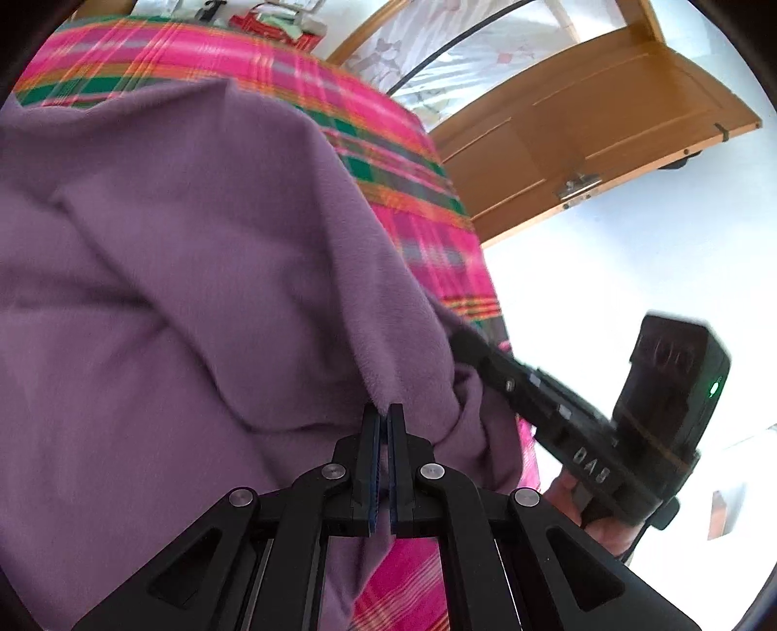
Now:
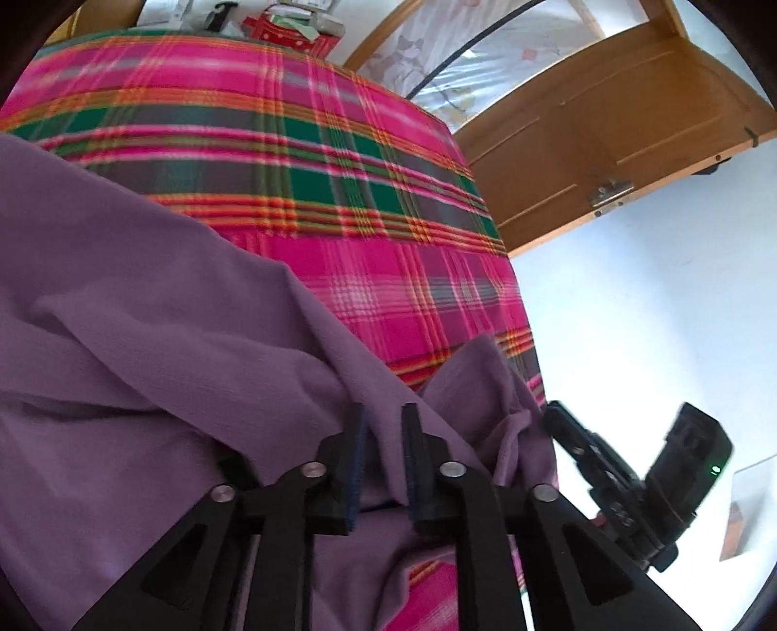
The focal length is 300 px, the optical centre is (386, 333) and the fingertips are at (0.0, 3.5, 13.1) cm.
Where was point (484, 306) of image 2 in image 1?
[452, 270]
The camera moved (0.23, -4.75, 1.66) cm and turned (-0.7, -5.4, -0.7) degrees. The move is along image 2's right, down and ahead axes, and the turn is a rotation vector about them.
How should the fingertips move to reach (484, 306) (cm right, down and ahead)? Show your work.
In image 1: (452, 270)
Lens distortion: small
Without the rotation = (452, 270) rotated by (0.7, 5.4, 0.7) degrees = (483, 265)
Parallax in y = 265 - 306 = -41 px
Pixels from centre = 265 - 333 = -68 px
Depth = (focal length × move down - pixels from centre × move ahead) / parallax = (300 × (-4.75) - (-68) × 1.66) / (-41) = (-1425 - (-112.88)) / (-41) = -1312.12 / (-41) = 32.0 cm
Right of the camera ≈ 10.8 cm
Down from the camera ≈ -3.0 cm
Offset = (right, down, depth) - fingertips = (10.8, -3.0, 32.0) - (0.0, 3.5, 13.1) = (10.8, -6.5, 18.9) cm
Would the fingertips close on that exact spot? no
